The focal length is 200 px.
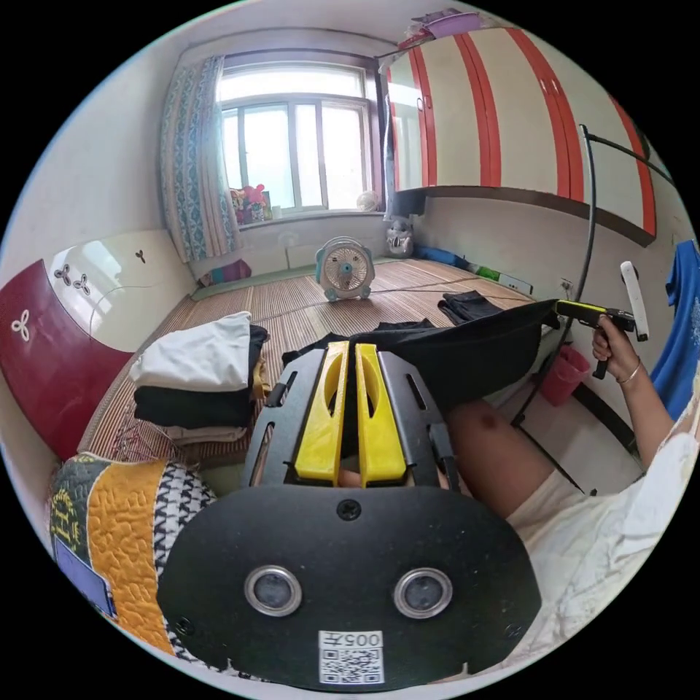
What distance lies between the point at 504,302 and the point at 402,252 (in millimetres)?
1215

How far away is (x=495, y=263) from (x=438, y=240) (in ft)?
2.320

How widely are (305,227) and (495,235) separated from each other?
171.9cm

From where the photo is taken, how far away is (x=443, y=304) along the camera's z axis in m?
0.918

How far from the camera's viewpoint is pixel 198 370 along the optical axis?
1.169ft

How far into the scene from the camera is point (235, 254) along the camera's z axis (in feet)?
5.110

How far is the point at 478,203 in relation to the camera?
51.35 inches

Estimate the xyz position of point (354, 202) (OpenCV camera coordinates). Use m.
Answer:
(0.016, -1.741, 2.000)

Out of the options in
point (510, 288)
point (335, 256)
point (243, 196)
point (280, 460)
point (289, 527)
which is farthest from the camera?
point (243, 196)

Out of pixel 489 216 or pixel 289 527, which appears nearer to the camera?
pixel 289 527

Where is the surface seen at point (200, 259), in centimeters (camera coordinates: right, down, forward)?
(-138.5, -84.2, 143.7)

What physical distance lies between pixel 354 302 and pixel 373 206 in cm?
157.2

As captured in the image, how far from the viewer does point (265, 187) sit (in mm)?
1544

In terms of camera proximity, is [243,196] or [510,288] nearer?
[510,288]

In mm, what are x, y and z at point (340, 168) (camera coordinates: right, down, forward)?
(-140, -2069, 1748)

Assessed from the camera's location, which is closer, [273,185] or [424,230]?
[273,185]

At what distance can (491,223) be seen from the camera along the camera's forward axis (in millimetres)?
1296

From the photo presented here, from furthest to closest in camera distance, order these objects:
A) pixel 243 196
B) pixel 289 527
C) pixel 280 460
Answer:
pixel 243 196, pixel 280 460, pixel 289 527

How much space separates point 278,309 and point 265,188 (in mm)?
1571

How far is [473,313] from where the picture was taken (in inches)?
32.06

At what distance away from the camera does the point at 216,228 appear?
1310mm

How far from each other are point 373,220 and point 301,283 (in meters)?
1.176

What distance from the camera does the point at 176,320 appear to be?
3.288ft
